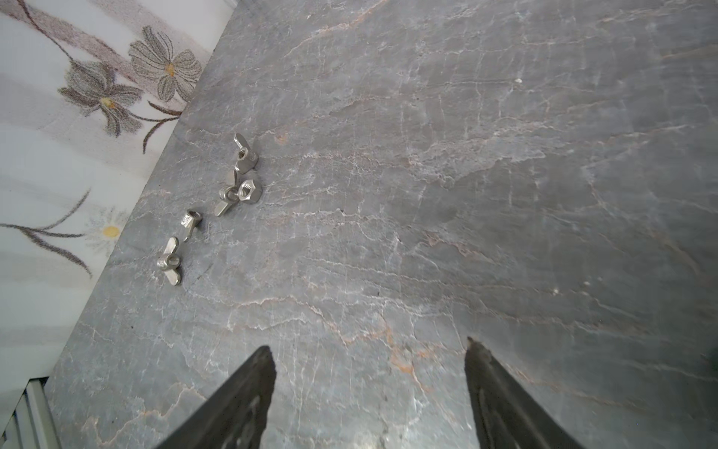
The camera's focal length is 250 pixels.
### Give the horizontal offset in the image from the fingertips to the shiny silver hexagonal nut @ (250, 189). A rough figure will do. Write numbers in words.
thirteen centimetres left

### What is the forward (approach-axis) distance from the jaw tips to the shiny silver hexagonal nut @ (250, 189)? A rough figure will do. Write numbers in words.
twenty centimetres

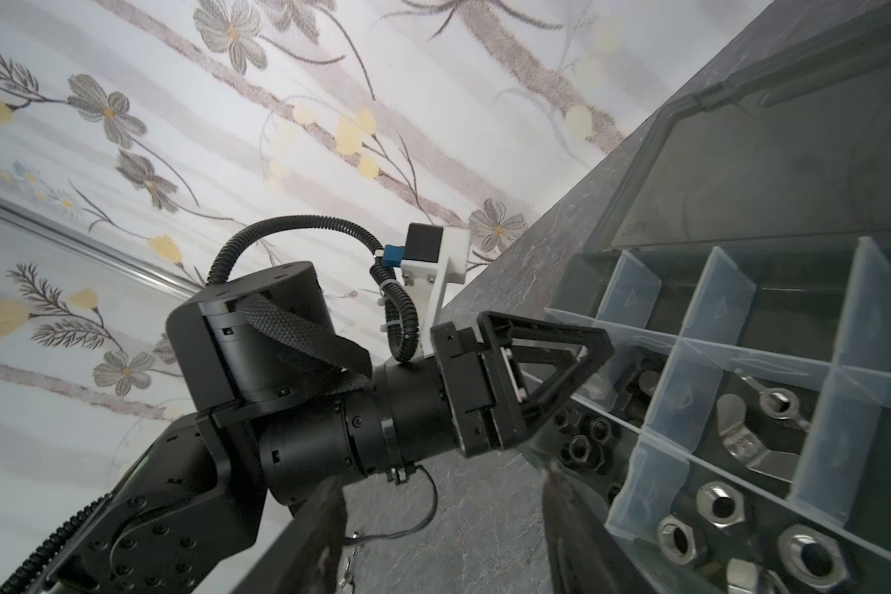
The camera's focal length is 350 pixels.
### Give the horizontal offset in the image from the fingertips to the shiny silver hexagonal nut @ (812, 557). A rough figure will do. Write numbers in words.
nineteen centimetres right

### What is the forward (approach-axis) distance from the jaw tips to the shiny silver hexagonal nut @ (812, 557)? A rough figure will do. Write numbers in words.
four centimetres

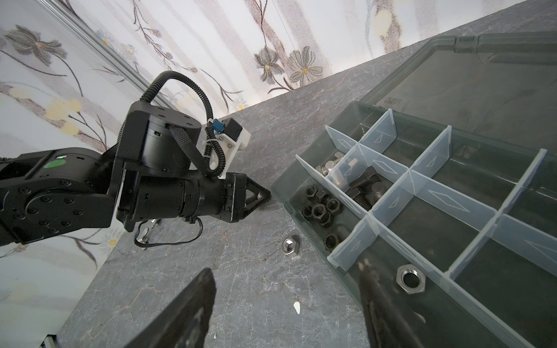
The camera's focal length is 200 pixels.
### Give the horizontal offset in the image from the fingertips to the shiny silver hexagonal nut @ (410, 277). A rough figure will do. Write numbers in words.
thirteen centimetres right

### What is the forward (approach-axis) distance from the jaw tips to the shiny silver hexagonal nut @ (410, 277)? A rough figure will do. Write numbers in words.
seven centimetres

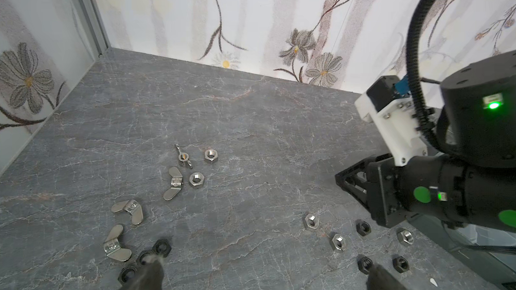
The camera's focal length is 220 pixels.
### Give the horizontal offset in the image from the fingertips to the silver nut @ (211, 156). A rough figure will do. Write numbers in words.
ten centimetres left

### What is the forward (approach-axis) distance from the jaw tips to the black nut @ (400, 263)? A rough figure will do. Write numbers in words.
eighteen centimetres

